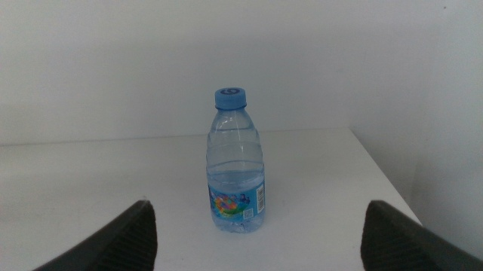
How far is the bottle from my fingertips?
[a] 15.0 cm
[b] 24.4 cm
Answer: [b] 24.4 cm
